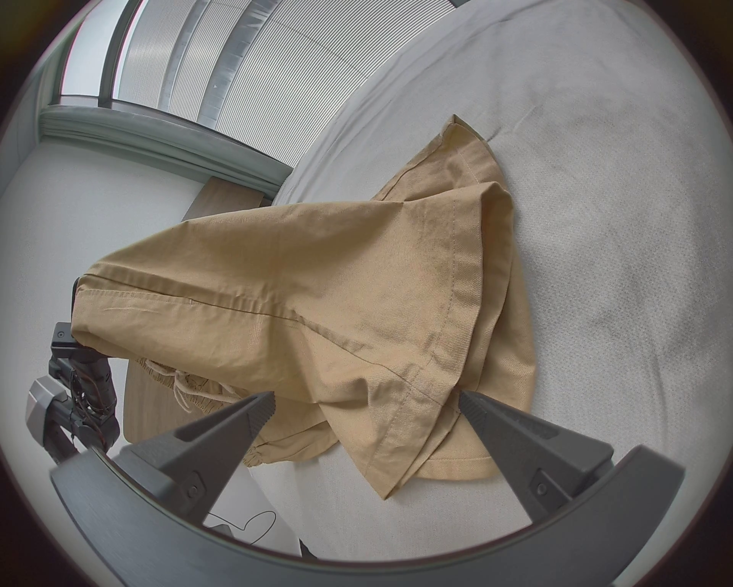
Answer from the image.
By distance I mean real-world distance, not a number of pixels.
measured distance the point at (302, 404) to the point at (415, 255) = 19.4 cm
measured distance the point at (271, 134) to the point at (272, 281) = 128.7 cm
measured distance the point at (494, 348) to the point at (525, 276) = 4.6 cm
depth offset the point at (302, 404) relative to the point at (494, 348) = 10.5 cm
camera range to the point at (272, 281) = 19.7 cm
nearest to cam (the point at (271, 134)|the point at (525, 276)) = The point at (525, 276)
the point at (412, 204) distance from viewpoint = 14.0 cm
